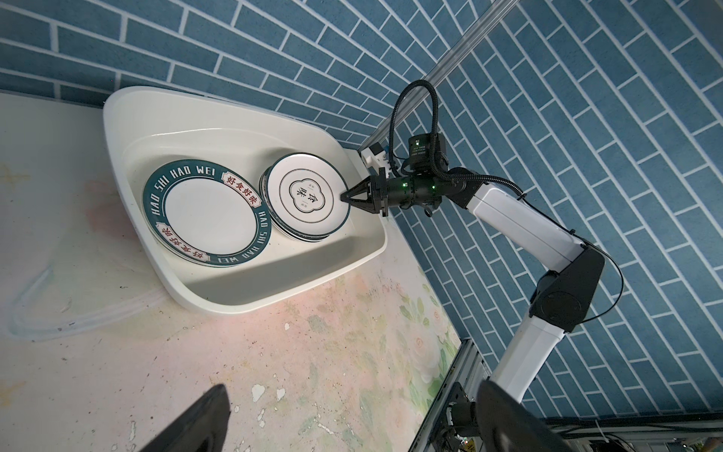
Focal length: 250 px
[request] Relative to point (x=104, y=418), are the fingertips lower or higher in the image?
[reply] higher
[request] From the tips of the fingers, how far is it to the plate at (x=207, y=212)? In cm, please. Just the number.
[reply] 38.7
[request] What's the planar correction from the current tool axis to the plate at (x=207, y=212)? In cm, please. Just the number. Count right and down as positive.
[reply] (-22.8, 5.1)
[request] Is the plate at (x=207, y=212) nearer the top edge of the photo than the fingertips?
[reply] yes
